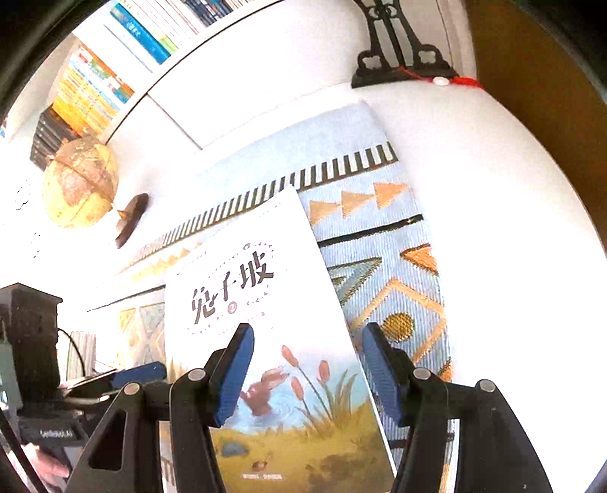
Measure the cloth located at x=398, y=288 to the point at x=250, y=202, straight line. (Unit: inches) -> 6.7 inches
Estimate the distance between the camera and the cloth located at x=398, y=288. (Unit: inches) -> 5.4 inches
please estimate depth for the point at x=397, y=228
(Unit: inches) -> 6.0 inches
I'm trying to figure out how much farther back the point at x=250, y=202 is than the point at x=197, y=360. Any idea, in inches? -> 2.3 inches
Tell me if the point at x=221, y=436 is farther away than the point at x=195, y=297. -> no
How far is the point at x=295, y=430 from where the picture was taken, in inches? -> 4.8 inches
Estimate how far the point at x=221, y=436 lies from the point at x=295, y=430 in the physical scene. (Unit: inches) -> 2.6 inches
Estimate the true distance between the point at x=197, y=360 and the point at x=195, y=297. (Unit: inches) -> 2.4 inches
